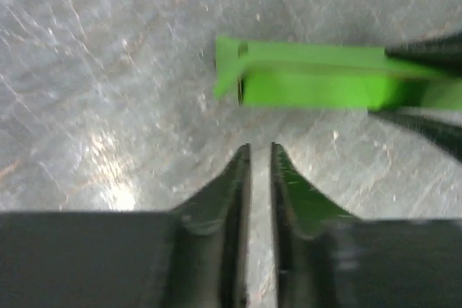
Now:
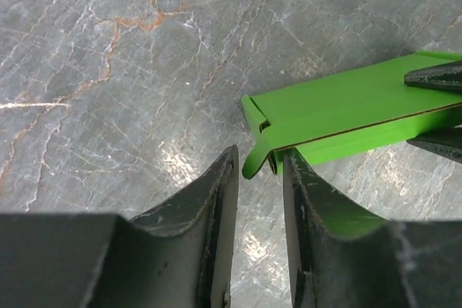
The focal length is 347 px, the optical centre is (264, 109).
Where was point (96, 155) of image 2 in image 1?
[36, 24]
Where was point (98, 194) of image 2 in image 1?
[20, 66]
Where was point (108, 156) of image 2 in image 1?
[49, 31]
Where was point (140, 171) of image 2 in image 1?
[78, 59]
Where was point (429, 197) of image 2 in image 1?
[358, 191]
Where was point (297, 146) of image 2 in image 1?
moved
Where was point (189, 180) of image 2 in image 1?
[127, 87]
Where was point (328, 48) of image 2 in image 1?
[307, 13]
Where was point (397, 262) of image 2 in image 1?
on the gripper
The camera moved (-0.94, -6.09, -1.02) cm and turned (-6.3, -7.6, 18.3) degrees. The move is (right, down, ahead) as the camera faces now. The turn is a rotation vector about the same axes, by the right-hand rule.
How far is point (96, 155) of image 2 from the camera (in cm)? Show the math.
Match in image 1: (36, 24)
Lens distortion: small
With the camera's turn undone = (36, 24) rotated by (6.3, 7.6, -18.3) degrees = (73, 57)
Parallax in y = 57 - 155 = -98 px
Pixels from centre = 57 - 109 = -52 px
Depth = (focal length * move down - pixels from centre * move ahead) / parallax = (347 * (-6.09) - (-52) * (-1.02)) / (-98) = (-2113.23 - 53.04) / (-98) = -2166.27 / (-98) = 22.1 cm
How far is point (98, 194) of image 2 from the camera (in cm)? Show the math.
Match in image 1: (20, 66)
Lens distortion: small
With the camera's turn undone = (20, 66) rotated by (6.3, 7.6, -18.3) degrees = (74, 99)
Parallax in y = 99 - 194 = -95 px
Pixels from centre = 99 - 109 = -10 px
Depth = (focal length * move down - pixels from centre * move ahead) / parallax = (347 * (-6.09) - (-10) * (-1.02)) / (-95) = (-2113.23 - 10.2) / (-95) = -2123.43 / (-95) = 22.4 cm
